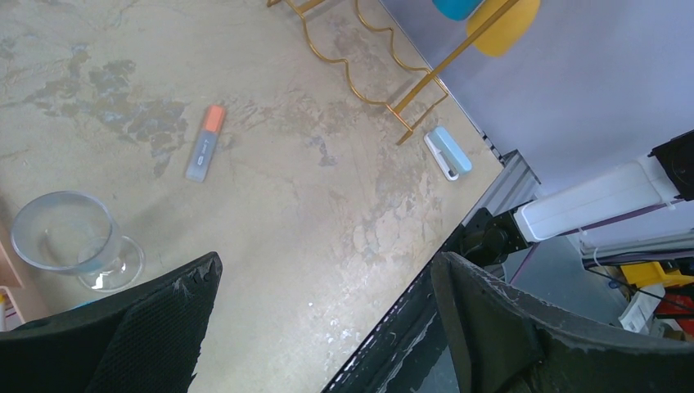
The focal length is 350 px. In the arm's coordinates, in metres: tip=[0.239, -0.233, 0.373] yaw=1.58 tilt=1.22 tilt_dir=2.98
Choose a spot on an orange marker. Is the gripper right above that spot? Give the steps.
Orange marker: at (196, 172)
Spot straight below the gripper: (223, 306)
Gap right in the image ≈ -0.059 m
Gap up in the image ≈ 0.171 m
Image right, in the arm's axes = (cos(yaw), sin(yaw)) = (cos(1.58), sin(1.58)) = (-0.009, 1.000)
Image up, in the arm's axes = (-sin(yaw), cos(yaw)) = (-1.000, -0.009)
Move = gap right × image right + gap up × image up = -0.059 × (-0.009, 1.000) + 0.171 × (-1.000, -0.009) = (-0.170, -0.061) m
Target = tip + move = (0.239, -0.233) + (-0.170, -0.061) = (0.069, -0.294) m
Distance to move = √((-0.170)² + (-0.061)²) = 0.181 m
Lined up (within 0.02 m)? 0.181 ≥ 0.02, so no
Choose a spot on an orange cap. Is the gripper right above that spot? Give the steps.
Orange cap: at (213, 122)
Spot straight below the gripper: (223, 306)
Gap right in the image ≈ -0.049 m
Gap up in the image ≈ 0.246 m
Image right, in the arm's axes = (cos(yaw), sin(yaw)) = (cos(1.58), sin(1.58)) = (-0.009, 1.000)
Image up, in the arm's axes = (-sin(yaw), cos(yaw)) = (-1.000, -0.009)
Move = gap right × image right + gap up × image up = -0.049 × (-0.009, 1.000) + 0.246 × (-1.000, -0.009) = (-0.246, -0.051) m
Target = tip + move = (0.239, -0.233) + (-0.246, -0.051) = (-0.007, -0.284) m
Distance to move = √((-0.246)² + (-0.051)²) = 0.251 m
Lined up (within 0.02 m)? 0.251 ≥ 0.02, so no
